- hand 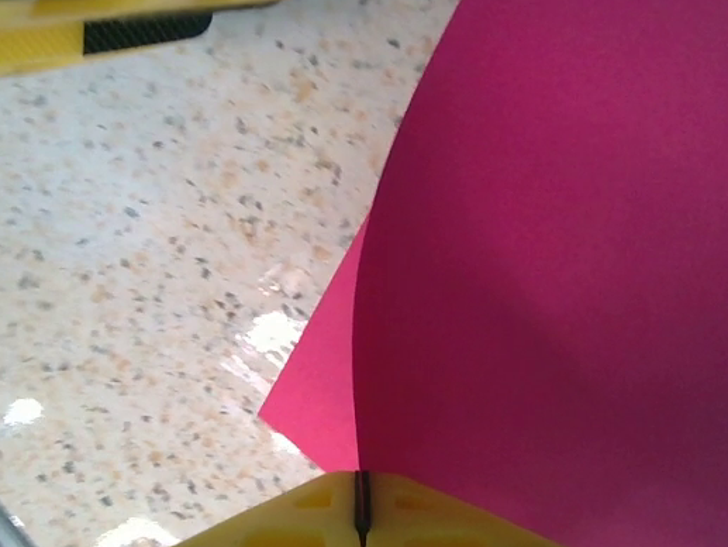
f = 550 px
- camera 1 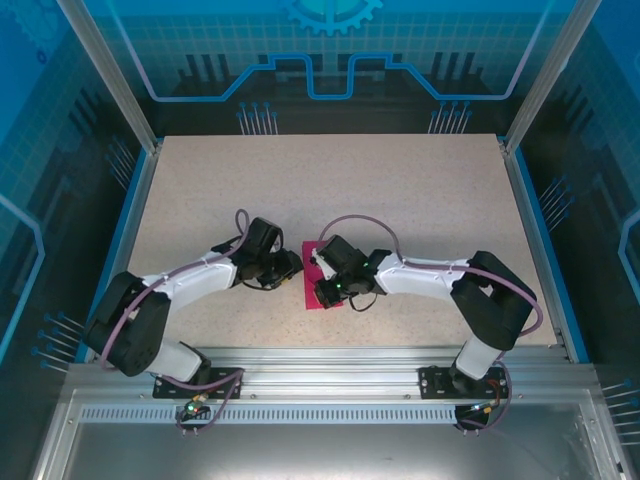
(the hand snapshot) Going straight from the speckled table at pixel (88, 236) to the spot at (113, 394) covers 5 cm.
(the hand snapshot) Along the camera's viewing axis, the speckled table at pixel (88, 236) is 16 cm out.
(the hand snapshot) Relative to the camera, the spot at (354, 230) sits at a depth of 13 cm.
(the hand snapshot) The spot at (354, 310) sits 13 cm from the camera.
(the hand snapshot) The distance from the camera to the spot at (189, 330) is 14 cm.
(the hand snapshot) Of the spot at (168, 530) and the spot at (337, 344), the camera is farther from the spot at (168, 530).
